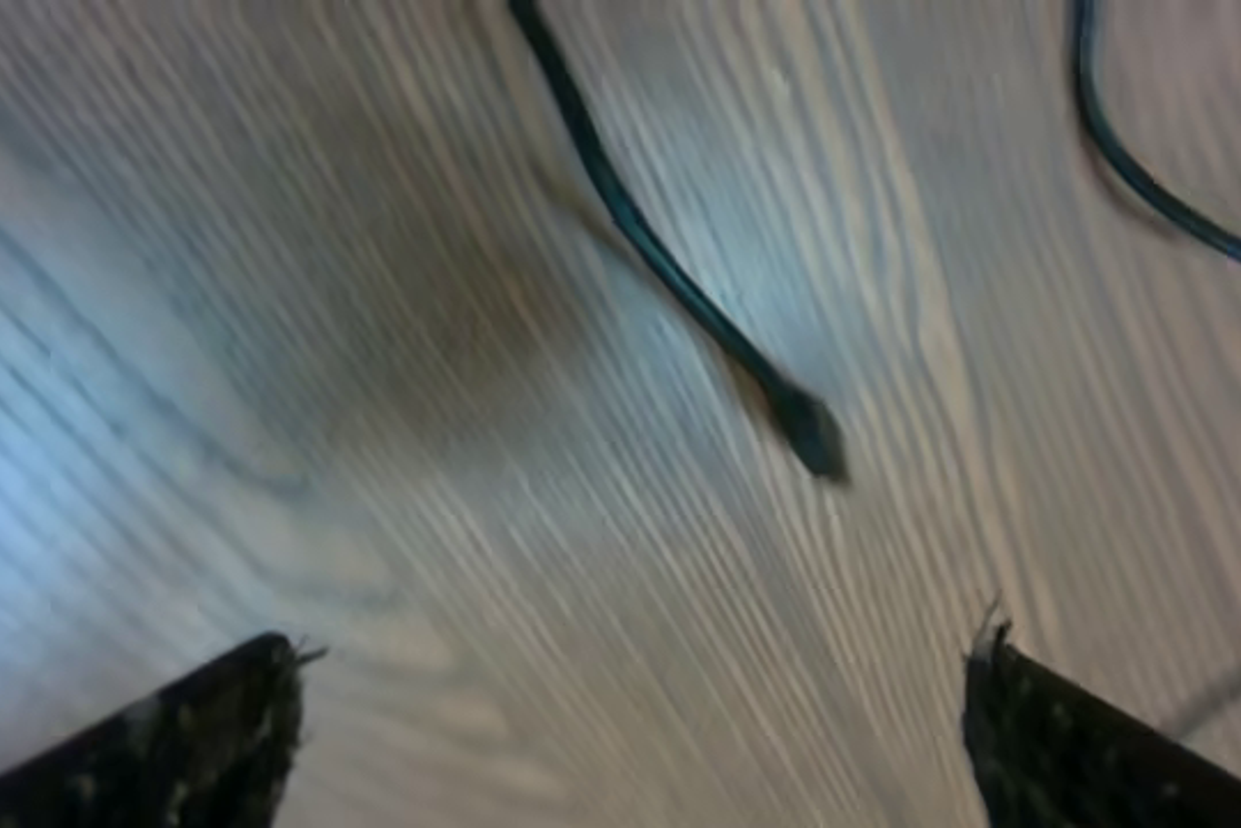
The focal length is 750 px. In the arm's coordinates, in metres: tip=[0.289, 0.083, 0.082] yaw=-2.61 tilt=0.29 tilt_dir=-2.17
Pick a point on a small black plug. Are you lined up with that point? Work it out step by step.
Small black plug: pixel (812, 433)
Spot straight below the gripper: (535, 427)
Offset right in the picture ~ 0.073 m
Offset up in the picture ~ -0.007 m
Picture right, in the arm's axes = (cos(yaw), sin(yaw)) = (cos(-2.61), sin(-2.61)) = (-0.862, -0.507)
Picture up, in the arm's axes = (-sin(yaw), cos(yaw)) = (0.507, -0.862)
Move = offset right * picture right + offset up * picture up = 0.073 * (-0.862, -0.507) + (-0.007) * (0.507, -0.862) = (-0.066, -0.031) m
New position = tip + move = (0.289, 0.083) + (-0.066, -0.031) = (0.223, 0.052) m
Length of the move = sqrt((-0.066)**2 + (-0.031)**2) = 0.073 m
Lined up (within 0.02 m)? 0.073 >= 0.02, so no
